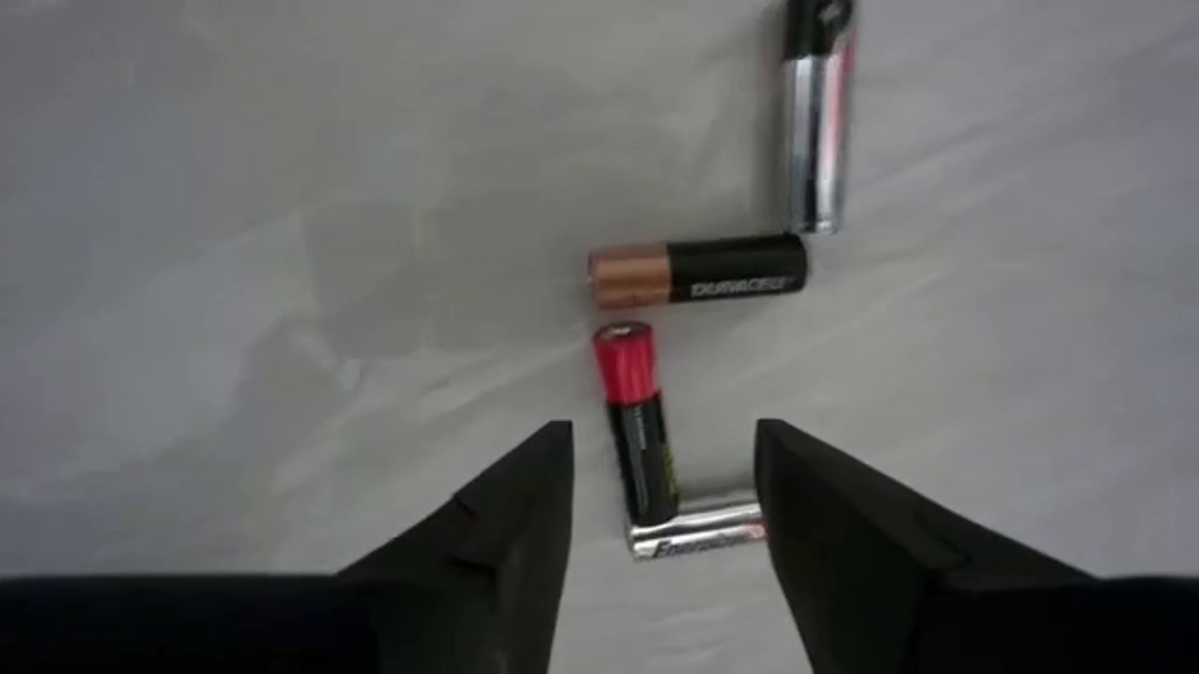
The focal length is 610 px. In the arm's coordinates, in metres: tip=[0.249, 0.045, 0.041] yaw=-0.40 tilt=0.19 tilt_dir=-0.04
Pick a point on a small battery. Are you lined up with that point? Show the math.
Small battery: pixel (622, 343)
Spot straight below the gripper: (624, 389)
Gap right in the image ≈ -0.001 m
Gap up in the image ≈ 0.012 m
Image right, in the arm's axes = (cos(yaw), sin(yaw)) = (cos(-0.40), sin(-0.40)) = (0.921, -0.389)
Image up, in the arm's axes = (-sin(yaw), cos(yaw)) = (0.389, 0.921)
Move = gap right × image right + gap up × image up = -0.001 × (0.921, -0.389) + 0.012 × (0.389, 0.921) = (0.004, 0.011) m
Target = tip + move = (0.249, 0.045) + (0.004, 0.011) = (0.253, 0.056) m
Length of the move = √(0.004² + 0.011²) = 0.012 m
Lined up (within 0.02 m)? 0.012 < 0.02, so yes
